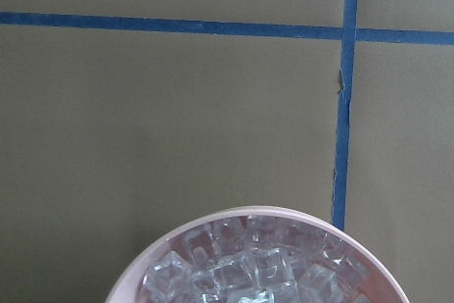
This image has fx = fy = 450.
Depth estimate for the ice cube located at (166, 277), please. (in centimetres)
30.6 centimetres
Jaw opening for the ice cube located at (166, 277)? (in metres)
0.032 metres
